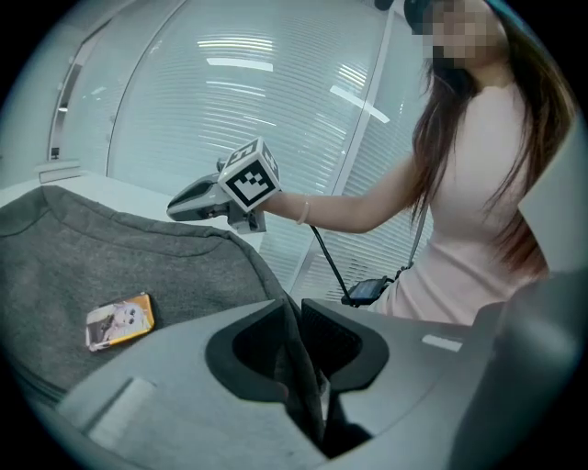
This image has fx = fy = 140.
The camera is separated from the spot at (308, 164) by forty-six centimetres.
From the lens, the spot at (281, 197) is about twenty-four centimetres away.
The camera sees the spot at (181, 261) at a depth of fifteen centimetres.
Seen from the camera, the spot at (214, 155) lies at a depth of forty-one centimetres.
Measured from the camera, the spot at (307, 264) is fifty-eight centimetres away.
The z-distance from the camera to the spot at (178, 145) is thirty-eight centimetres.
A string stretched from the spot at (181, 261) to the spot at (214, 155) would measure forty-three centimetres.
